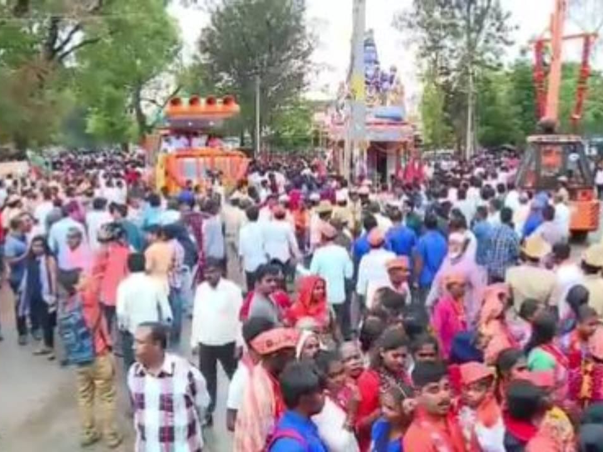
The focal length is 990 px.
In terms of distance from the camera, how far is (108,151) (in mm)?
70401

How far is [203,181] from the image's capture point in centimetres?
2186

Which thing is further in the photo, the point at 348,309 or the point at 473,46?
the point at 473,46

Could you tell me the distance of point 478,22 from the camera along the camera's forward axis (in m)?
50.6

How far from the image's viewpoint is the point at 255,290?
292 inches

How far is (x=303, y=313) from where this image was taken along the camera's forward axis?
731cm

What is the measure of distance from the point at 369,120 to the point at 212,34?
2537cm

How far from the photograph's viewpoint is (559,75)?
81.0 ft

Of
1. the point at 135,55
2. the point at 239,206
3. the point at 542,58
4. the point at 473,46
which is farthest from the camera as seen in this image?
the point at 473,46

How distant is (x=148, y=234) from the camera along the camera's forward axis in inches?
457

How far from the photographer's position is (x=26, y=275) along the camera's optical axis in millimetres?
11428

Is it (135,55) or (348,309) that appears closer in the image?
(348,309)

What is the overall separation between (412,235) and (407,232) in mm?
69

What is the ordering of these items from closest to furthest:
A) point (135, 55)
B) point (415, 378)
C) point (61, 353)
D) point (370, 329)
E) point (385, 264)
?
point (415, 378) < point (370, 329) < point (385, 264) < point (61, 353) < point (135, 55)

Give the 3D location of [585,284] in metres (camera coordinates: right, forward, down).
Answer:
(2.11, 7.34, 0.44)

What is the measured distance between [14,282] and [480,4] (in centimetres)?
4239

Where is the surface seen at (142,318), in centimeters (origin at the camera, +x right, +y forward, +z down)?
(-133, 830, 78)

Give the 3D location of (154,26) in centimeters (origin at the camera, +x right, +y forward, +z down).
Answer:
(-603, 4073, -823)

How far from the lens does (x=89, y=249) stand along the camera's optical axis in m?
10.7

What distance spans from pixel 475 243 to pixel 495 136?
149 feet

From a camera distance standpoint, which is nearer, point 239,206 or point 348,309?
point 348,309

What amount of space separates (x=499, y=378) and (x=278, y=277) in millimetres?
2462

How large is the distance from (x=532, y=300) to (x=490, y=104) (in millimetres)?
47987
